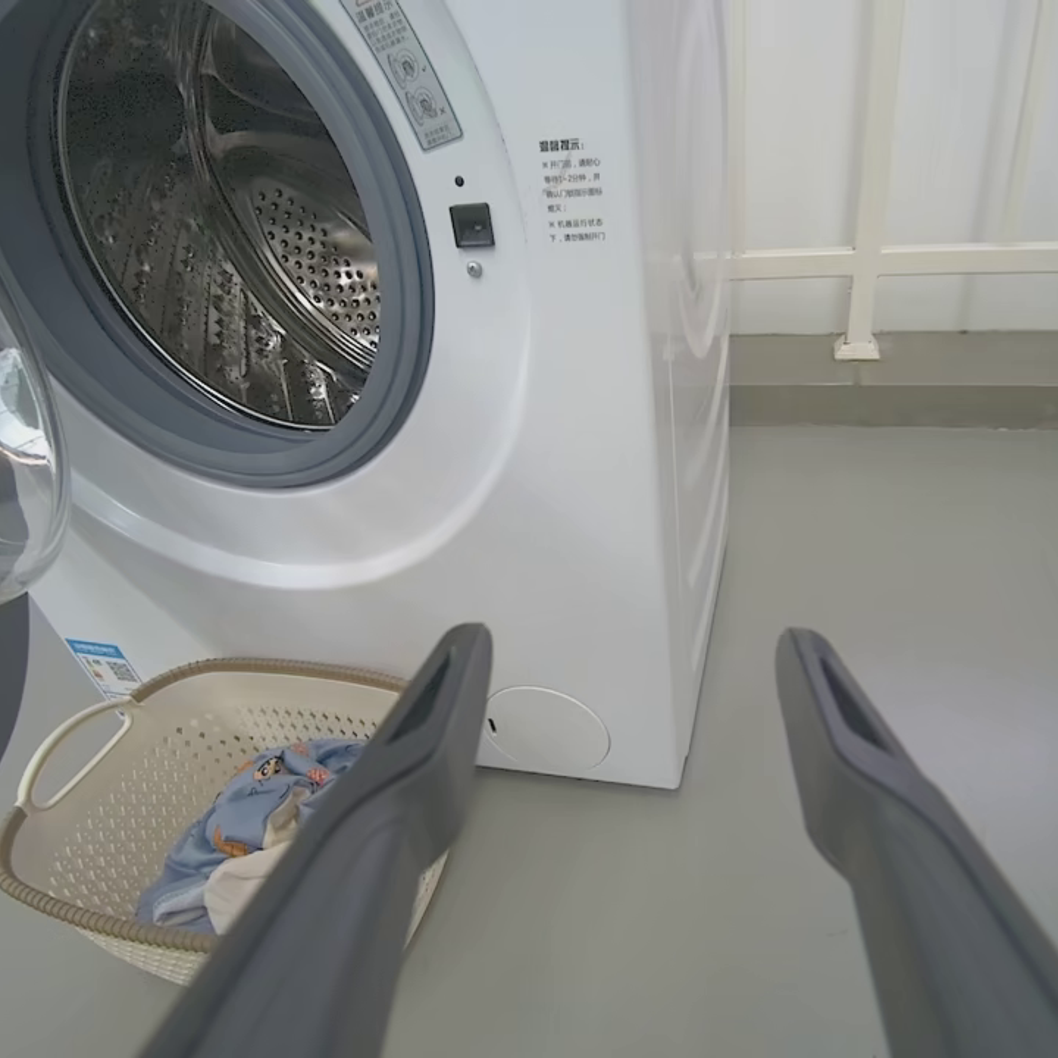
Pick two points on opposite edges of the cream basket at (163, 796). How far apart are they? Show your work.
Actual size ≈ 21.9 cm
Edge pixels: (69, 923), (266, 660)
Size in pixels = √((266 - 69)² + (923 - 660)²) = 329 px
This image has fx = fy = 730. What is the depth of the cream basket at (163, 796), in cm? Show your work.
Distance = focal length · actual size / size in pixels = 730 · 21.9 / 329 = 48.6 cm
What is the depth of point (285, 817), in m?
0.52
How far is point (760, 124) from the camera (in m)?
1.06
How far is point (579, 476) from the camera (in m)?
0.42
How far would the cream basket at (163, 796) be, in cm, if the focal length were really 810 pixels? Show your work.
Distance = focal length · actual size / size in pixels = 810 · 21.9 / 329 = 53.9 cm
